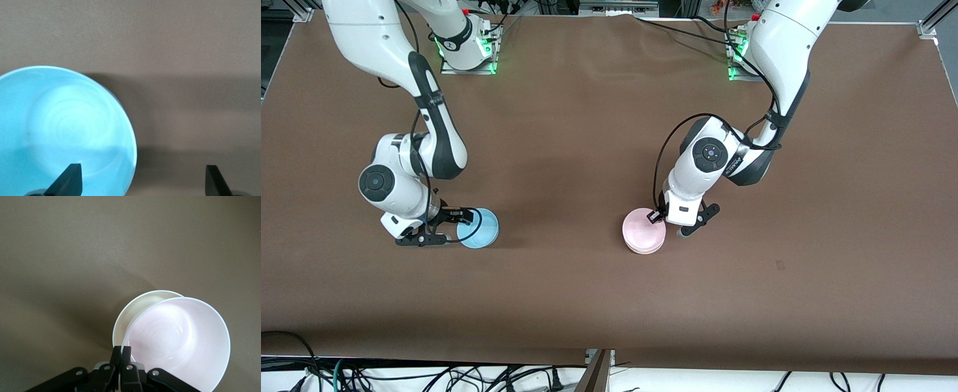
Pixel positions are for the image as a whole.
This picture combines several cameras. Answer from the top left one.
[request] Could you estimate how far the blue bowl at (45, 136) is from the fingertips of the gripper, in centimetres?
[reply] 9.7 cm.
